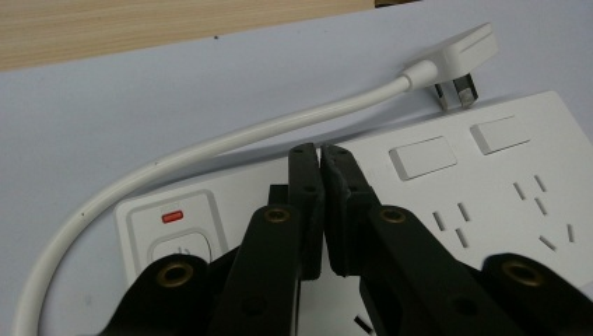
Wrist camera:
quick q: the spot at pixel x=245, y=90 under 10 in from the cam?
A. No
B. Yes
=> B
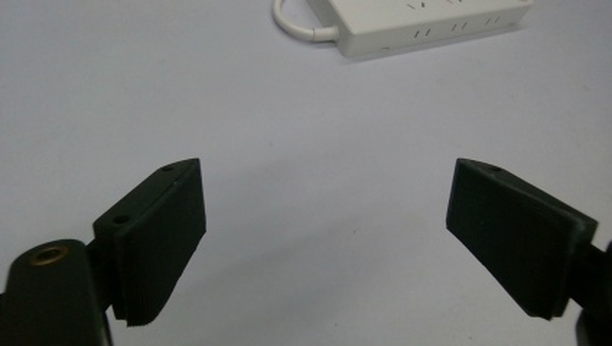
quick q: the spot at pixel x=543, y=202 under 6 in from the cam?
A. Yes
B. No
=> A
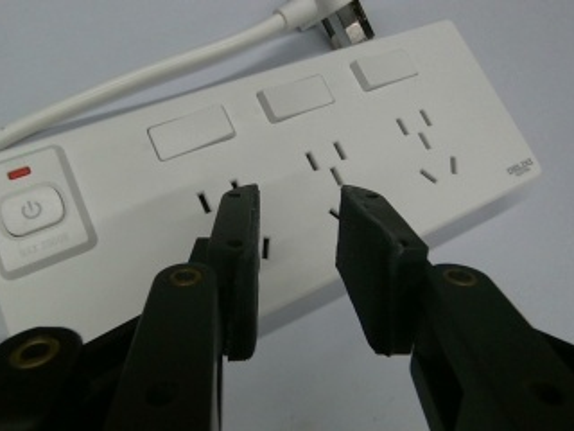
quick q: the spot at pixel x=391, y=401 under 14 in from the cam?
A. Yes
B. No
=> A
